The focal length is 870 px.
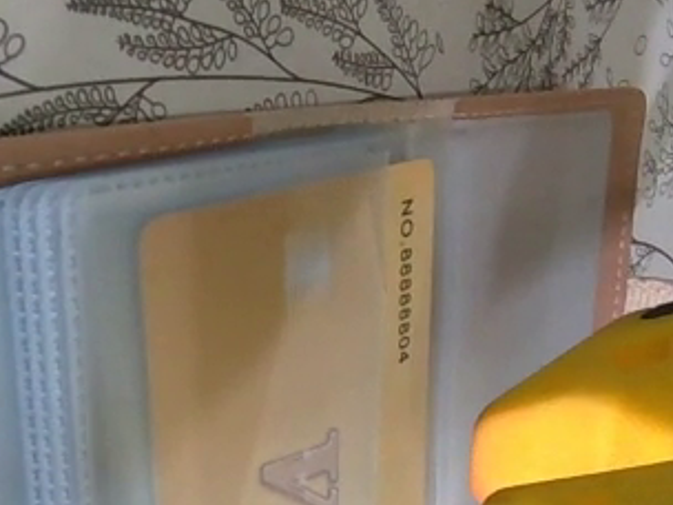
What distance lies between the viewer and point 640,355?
0.14 meters

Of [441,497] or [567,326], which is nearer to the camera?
[441,497]

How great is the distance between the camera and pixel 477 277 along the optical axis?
0.501ft

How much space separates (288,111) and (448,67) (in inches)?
1.61

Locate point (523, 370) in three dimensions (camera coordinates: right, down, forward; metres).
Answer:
(0.036, 0.023, 0.174)

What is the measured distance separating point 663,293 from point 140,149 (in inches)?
7.46

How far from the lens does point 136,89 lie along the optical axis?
103mm

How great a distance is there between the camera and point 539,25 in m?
0.17

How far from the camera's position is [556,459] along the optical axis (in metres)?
0.13

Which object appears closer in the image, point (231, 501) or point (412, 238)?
point (231, 501)

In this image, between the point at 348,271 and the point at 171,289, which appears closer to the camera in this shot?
the point at 171,289

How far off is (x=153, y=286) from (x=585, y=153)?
108 millimetres

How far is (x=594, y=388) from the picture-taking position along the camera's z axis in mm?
130

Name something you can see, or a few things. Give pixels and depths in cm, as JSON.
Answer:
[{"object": "orange-tan credit card", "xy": [266, 348], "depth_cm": 11.2}]

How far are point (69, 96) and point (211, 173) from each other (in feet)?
0.06

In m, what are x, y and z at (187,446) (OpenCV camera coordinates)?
(-0.018, 0.024, 0.104)

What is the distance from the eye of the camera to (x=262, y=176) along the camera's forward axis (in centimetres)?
10.8

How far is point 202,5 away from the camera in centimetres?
10.9
